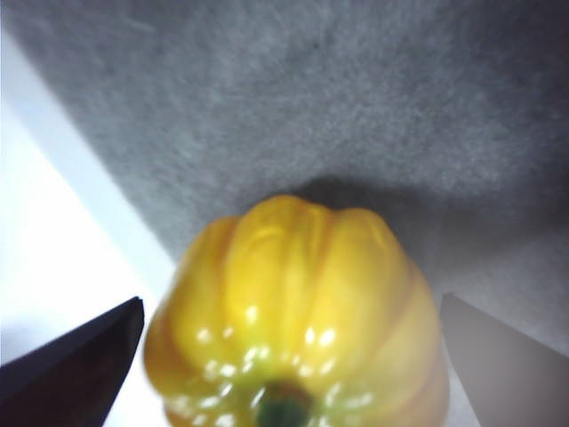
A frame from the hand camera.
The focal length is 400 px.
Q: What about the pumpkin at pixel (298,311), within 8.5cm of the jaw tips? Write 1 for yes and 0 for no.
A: 1
